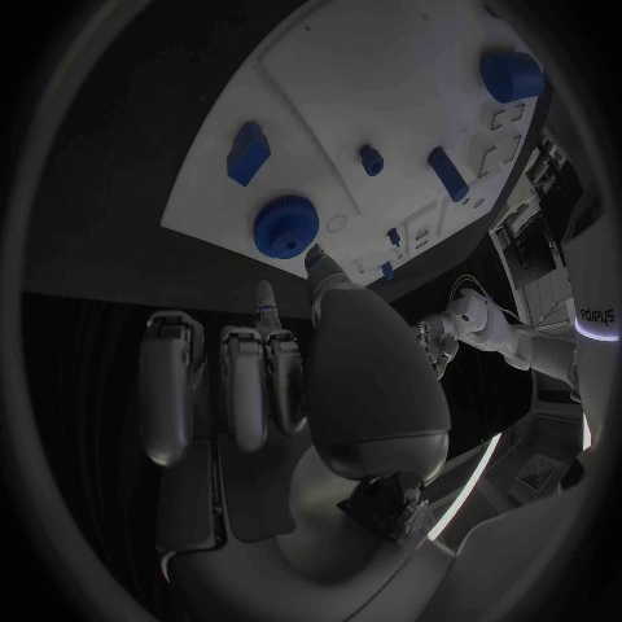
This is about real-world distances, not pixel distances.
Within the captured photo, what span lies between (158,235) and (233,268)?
0.299ft

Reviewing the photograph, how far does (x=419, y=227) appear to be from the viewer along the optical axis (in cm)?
21.4

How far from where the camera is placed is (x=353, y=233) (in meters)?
0.202

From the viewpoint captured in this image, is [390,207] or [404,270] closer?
[390,207]

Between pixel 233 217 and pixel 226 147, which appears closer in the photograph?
pixel 226 147

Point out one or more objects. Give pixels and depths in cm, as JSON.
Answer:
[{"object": "gear", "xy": [285, 227], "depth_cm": 13.2}]

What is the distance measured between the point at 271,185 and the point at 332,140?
52 mm

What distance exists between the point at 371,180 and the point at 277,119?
0.080 m

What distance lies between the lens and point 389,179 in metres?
0.120

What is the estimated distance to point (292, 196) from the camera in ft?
0.414

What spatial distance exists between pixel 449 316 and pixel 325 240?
14.41 inches

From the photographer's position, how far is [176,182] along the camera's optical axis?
82mm

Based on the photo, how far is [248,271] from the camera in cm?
20.6

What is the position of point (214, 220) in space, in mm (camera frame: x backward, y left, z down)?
(-121, 74, -57)

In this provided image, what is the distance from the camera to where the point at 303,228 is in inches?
5.53

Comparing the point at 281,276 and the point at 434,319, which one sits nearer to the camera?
the point at 281,276

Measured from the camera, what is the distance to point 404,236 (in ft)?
0.792

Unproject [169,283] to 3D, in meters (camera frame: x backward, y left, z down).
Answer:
(-0.163, 0.159, -0.025)
